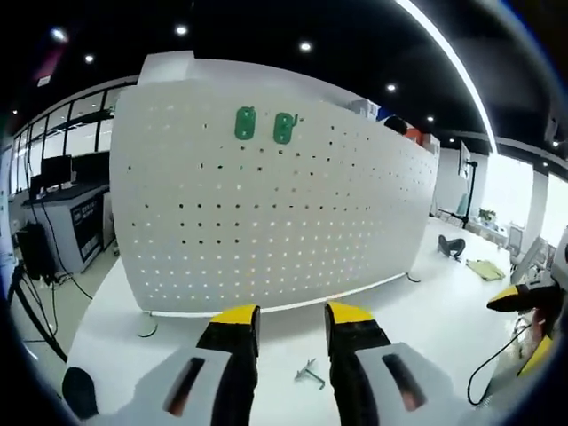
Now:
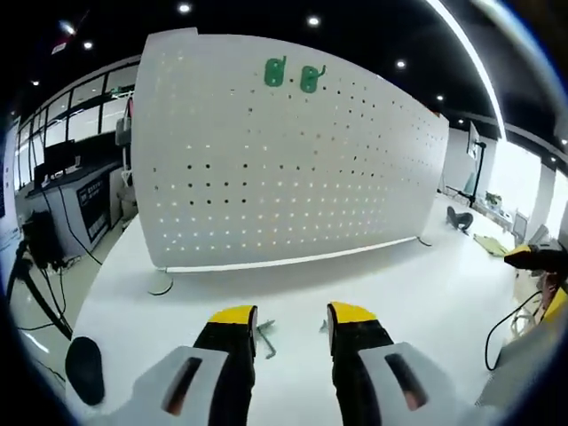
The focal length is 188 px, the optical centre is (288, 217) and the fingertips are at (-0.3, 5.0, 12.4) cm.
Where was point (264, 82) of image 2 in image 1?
[234, 135]
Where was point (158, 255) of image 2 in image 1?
[142, 299]
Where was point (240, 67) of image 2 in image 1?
[210, 118]
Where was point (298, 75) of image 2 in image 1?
[271, 125]
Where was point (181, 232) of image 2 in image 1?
[162, 281]
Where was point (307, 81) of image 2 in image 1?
[281, 130]
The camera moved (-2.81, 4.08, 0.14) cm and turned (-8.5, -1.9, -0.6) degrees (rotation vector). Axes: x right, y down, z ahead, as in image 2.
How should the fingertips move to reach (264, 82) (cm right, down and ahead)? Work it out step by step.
In image 1: (234, 135)
Lens distortion: significant, but it mostly cancels in the depth
Without the rotation = (234, 135) rotated by (8.5, 1.9, 0.6) degrees = (238, 100)
Disparity in x = 238 - 264 = -26 px
Pixels from centre = 238 - 288 = -50 px
Depth = (focal length * move right - pixels from centre * move ahead) / disparity = (188 * (-2.81) - (-50) * 0.14) / (-26) = (-528.28 - (-7)) / (-26) = -521.28 / (-26) = 20.0 cm
Right of the camera ≈ -3.2 cm
Down from the camera ≈ -17.7 cm
Offset = (right, down, depth) - fingertips = (-3.2, -17.7, 20.0) - (-0.3, 5.0, 12.4) = (-2.9, -22.7, 7.6) cm
Is that point where the fingertips would close? no
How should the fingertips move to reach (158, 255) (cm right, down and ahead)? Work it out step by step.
In image 1: (142, 299)
Lens distortion: too large to triangulate
Estimated depth ≈ 25.2 cm
Right of the camera ≈ -21.5 cm
Down from the camera ≈ 6.2 cm
Offset = (right, down, depth) - fingertips = (-21.5, 6.2, 25.2) - (-0.3, 5.0, 12.4) = (-21.2, 1.2, 12.8) cm
Is that point where the fingertips would close? no
